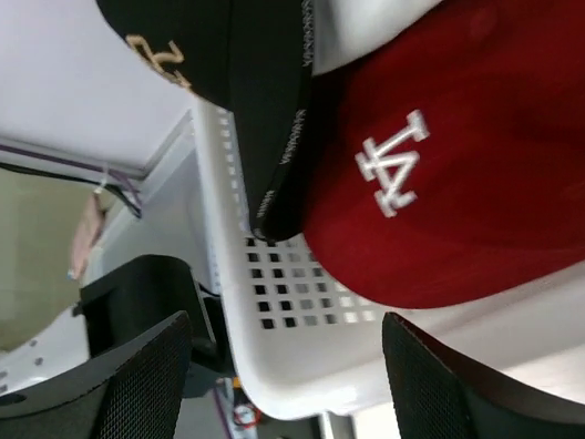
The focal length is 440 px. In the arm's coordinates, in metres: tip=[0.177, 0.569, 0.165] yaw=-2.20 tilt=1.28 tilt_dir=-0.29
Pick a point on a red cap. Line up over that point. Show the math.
Red cap: at (475, 144)
Where the gripper would land: (479, 337)
Offset right in the picture ≈ 0.055 m
Offset up in the picture ≈ 0.056 m
Picture right, in the arm's axes = (cos(yaw), sin(yaw)) = (cos(-2.20), sin(-2.20)) = (-0.589, -0.808)
Picture up, in the arm's axes = (-sin(yaw), cos(yaw)) = (0.808, -0.589)
Move = offset right × picture right + offset up × picture up = 0.055 × (-0.589, -0.808) + 0.056 × (0.808, -0.589) = (0.013, -0.077) m
Target = tip + move = (0.177, 0.569) + (0.013, -0.077) = (0.190, 0.492) m
Distance to move = √(0.013² + (-0.077)²) = 0.078 m
Lined up already (within 0.02 m)? 0.078 ≥ 0.02, so no
